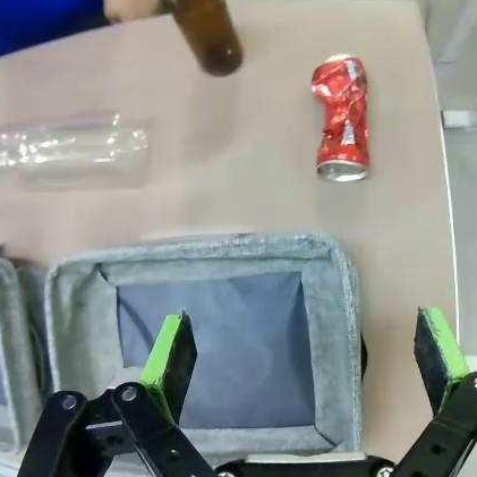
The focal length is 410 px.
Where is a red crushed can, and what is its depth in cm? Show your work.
Position in the image: (340, 77)
Endpoints: (338, 54), (342, 180)
Size in pixels = sqrt((342 - 338)^2 + (180 - 54)^2) = 126 px
Real size: about 13.1 cm
Depth = focal length * real size / size in pixels = 410 * 13.1 / 126 = 42.6 cm
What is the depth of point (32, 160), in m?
0.458
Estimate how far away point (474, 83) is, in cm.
136.4
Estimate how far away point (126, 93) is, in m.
0.463
